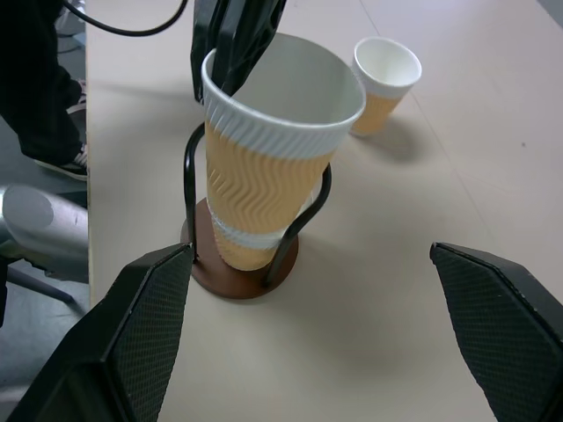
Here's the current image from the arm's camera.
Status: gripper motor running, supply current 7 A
distance camera the spot at pixel <311, 269>
31.7 centimetres
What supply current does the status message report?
7 A
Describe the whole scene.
A pale tabletop holds two white and tan paper cups, one of them standing in a holder with a round brown base and dark wire arms. Black gripper fingers reach in from the bottom corners, and another dark gripper-like object is at the top, by the nearer cup. To the left, past the table's edge, part of a person's dark-clothed leg and a shoe can be seen.
Which is nearest the camera out of the point near <268, 167> and the spot at pixel <545, 345>?
The spot at pixel <545, 345>
The spot at pixel <378, 47> closer than 20 centimetres to the lens? Reply YES or NO.
NO
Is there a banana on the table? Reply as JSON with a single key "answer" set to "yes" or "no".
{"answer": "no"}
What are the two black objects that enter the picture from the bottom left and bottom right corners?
Gripper fingers
hey which is further back, the spot at pixel <443, 282> or the spot at pixel <35, 238>
The spot at pixel <35, 238>
